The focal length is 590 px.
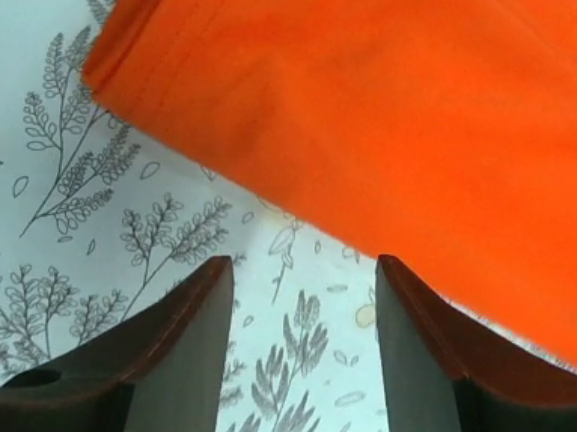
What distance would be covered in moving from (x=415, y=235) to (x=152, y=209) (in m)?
0.098

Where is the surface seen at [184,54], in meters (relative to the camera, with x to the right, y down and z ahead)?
(-0.030, -0.046, 0.169)

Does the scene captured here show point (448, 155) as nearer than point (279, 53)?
No

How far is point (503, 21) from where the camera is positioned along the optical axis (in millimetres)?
205

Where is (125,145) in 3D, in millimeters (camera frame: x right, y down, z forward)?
(-49, -22, 180)

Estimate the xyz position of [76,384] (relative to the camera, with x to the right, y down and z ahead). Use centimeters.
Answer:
(-2.5, 2.0, 7.2)

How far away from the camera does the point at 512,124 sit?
0.224m

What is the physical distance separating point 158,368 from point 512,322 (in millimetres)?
211

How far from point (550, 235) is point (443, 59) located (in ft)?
0.322

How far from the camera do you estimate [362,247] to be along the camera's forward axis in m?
0.217

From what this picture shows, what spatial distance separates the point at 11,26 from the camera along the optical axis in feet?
0.527

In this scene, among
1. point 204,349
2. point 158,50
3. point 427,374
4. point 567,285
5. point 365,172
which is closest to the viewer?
point 427,374

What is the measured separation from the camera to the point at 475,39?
0.204 meters

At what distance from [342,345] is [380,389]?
0.029 meters

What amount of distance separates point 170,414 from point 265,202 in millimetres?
122

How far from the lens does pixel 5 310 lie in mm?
177

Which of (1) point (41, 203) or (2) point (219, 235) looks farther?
(2) point (219, 235)

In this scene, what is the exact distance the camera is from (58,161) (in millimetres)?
173

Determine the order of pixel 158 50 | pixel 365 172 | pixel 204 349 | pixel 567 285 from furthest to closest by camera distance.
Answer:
pixel 567 285, pixel 365 172, pixel 158 50, pixel 204 349

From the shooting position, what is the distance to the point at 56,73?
0.168m

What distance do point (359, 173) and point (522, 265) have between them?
0.303ft

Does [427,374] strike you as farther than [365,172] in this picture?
No

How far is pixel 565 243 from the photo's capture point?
0.256m
